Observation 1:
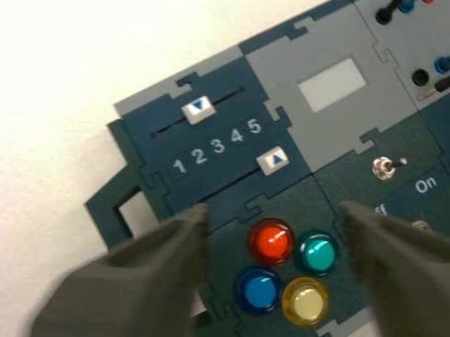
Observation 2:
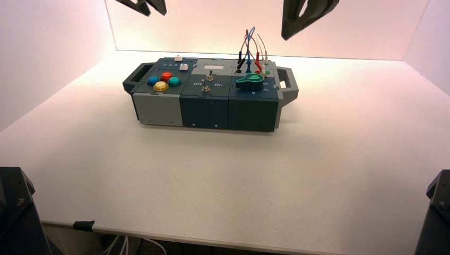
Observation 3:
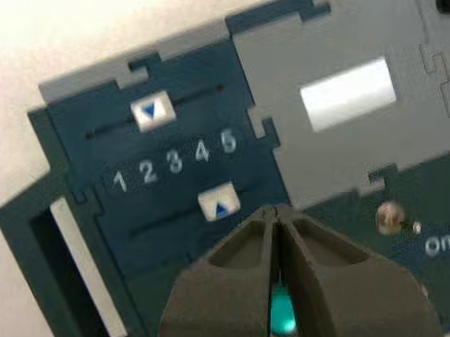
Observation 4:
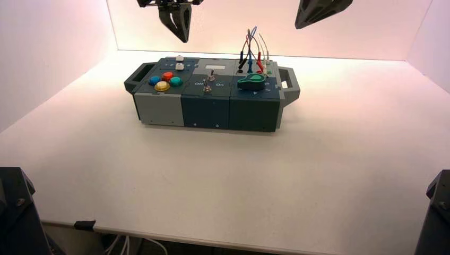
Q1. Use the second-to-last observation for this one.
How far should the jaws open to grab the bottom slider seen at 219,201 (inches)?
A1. 0.8

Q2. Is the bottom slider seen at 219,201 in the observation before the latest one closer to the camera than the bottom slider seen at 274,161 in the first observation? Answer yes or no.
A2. Yes.

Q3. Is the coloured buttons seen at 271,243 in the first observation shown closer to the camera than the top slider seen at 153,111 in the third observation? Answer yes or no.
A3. No.

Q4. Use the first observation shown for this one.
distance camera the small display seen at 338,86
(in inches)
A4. 11.9

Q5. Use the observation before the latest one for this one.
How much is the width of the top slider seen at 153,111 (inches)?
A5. 0.8

